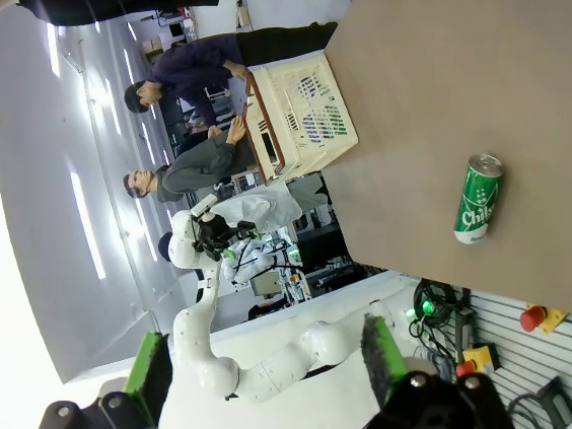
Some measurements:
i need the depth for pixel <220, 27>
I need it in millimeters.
6251 millimeters
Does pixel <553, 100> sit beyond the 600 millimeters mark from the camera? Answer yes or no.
no
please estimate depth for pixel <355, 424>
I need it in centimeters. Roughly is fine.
199 centimeters
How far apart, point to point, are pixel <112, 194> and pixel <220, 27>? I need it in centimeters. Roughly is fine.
413 centimeters
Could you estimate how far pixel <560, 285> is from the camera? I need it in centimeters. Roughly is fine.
38 centimeters
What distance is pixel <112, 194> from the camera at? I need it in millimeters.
3916 millimeters
